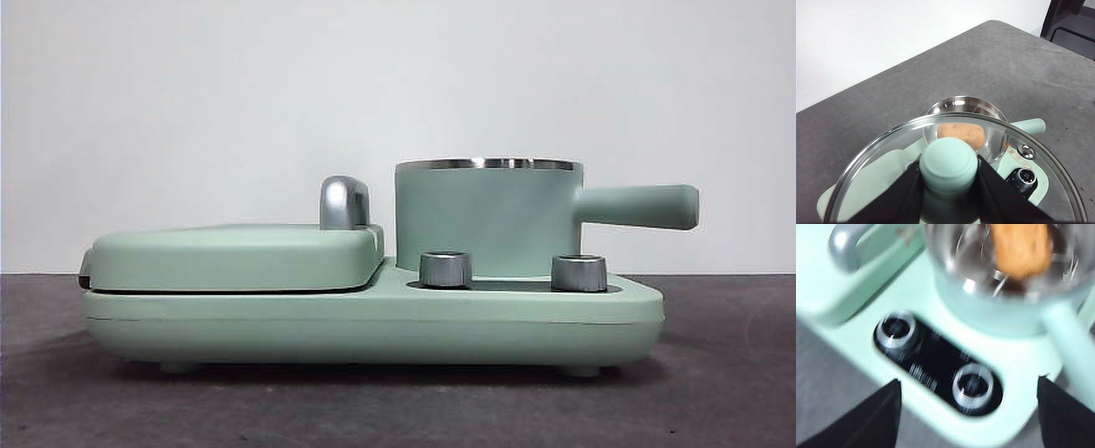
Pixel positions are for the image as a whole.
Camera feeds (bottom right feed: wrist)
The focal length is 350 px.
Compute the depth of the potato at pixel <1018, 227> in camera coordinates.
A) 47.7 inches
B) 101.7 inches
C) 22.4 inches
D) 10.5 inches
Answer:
D)
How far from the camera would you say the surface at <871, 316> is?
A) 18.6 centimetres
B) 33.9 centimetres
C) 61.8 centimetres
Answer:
B)
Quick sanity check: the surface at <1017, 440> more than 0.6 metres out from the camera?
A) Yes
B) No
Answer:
B)
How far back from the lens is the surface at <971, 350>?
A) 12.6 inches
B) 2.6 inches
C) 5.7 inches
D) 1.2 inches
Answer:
A)
